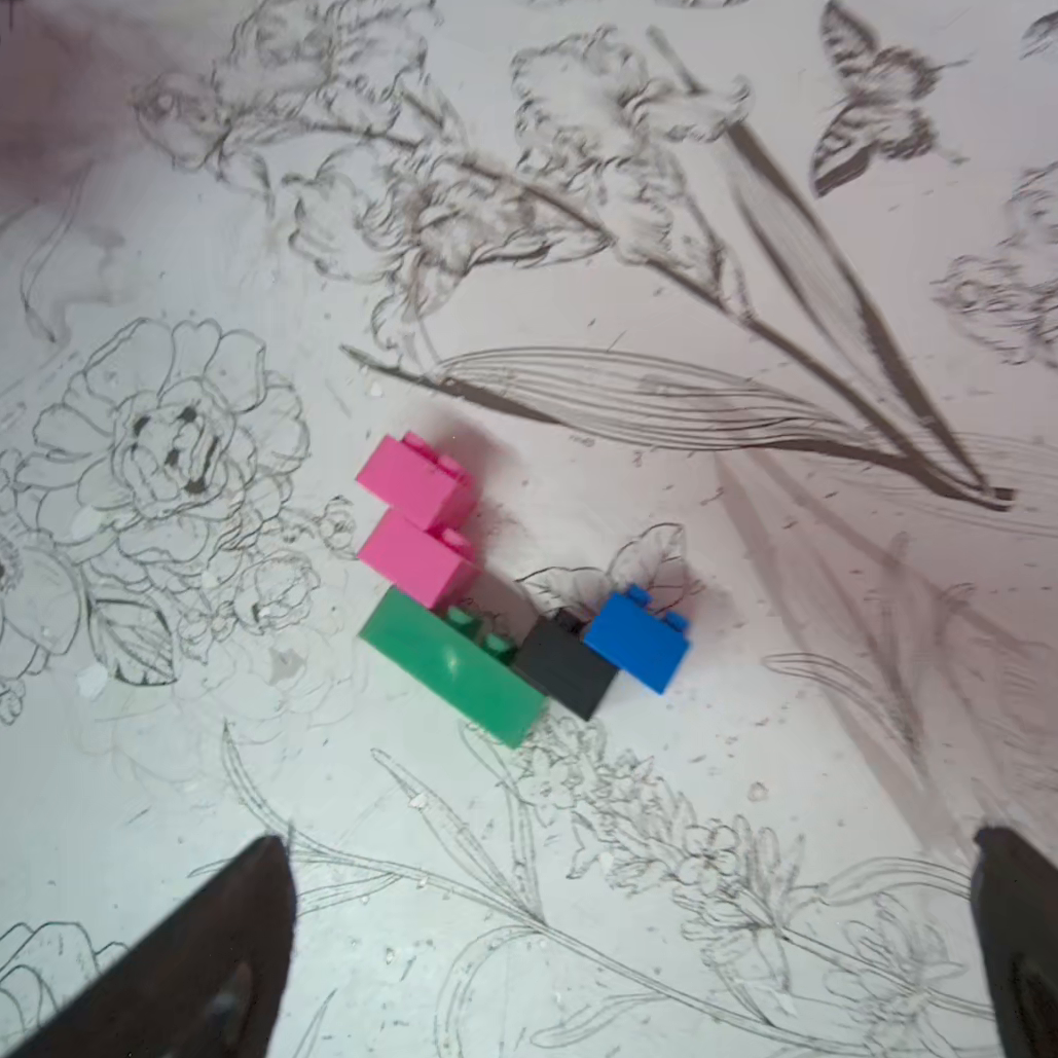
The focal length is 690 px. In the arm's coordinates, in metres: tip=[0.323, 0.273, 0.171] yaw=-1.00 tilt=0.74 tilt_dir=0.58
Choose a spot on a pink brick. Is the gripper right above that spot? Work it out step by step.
Pink brick: at (420, 481)
Going straight down, the gripper lands at: (643, 763)
Gap right in the picture ~ -0.077 m
Gap up in the picture ~ 0.087 m
Picture right, in the arm's axes = (cos(yaw), sin(yaw)) = (cos(-1.00), sin(-1.00)) = (0.540, -0.841)
Picture up, in the arm's axes = (-sin(yaw), cos(yaw)) = (0.841, 0.540)
Move = gap right * picture right + gap up * picture up = -0.077 * (0.540, -0.841) + 0.087 * (0.841, 0.540) = (0.032, 0.112) m
Target = tip + move = (0.323, 0.273) + (0.032, 0.112) = (0.355, 0.385) m
Distance to move = sqrt(0.032**2 + 0.112**2) = 0.116 m
Lined up (within 0.02 m)? 0.116 >= 0.02, so no
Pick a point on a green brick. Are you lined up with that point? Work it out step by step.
Green brick: at (434, 644)
Going straight down, the gripper lands at: (643, 763)
Gap right in the picture ~ -0.069 m
Gap up in the picture ~ 0.036 m
Picture right, in the arm's axes = (cos(yaw), sin(yaw)) = (cos(-1.00), sin(-1.00)) = (0.540, -0.841)
Picture up, in the arm's axes = (-sin(yaw), cos(yaw)) = (0.841, 0.540)
Move = gap right * picture right + gap up * picture up = -0.069 * (0.540, -0.841) + 0.036 * (0.841, 0.540) = (-0.007, 0.077) m
Target = tip + move = (0.323, 0.273) + (-0.007, 0.077) = (0.316, 0.350) m
Distance to move = sqrt((-0.007)**2 + 0.077**2) = 0.077 m
Lined up (within 0.02 m)? 0.077 >= 0.02, so no
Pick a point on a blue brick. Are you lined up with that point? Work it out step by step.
Blue brick: at (640, 640)
Going straight down, the gripper lands at: (643, 763)
Gap right in the picture ~ 0.000 m
Gap up in the picture ~ 0.038 m
Picture right, in the arm's axes = (cos(yaw), sin(yaw)) = (cos(-1.00), sin(-1.00)) = (0.540, -0.841)
Picture up, in the arm's axes = (-sin(yaw), cos(yaw)) = (0.841, 0.540)
Move = gap right * picture right + gap up * picture up = 0.000 * (0.540, -0.841) + 0.038 * (0.841, 0.540) = (0.032, 0.021) m
Target = tip + move = (0.323, 0.273) + (0.032, 0.021) = (0.355, 0.294) m
Distance to move = sqrt(0.032**2 + 0.021**2) = 0.038 m
Lined up (within 0.02 m)? 0.038 >= 0.02, so no
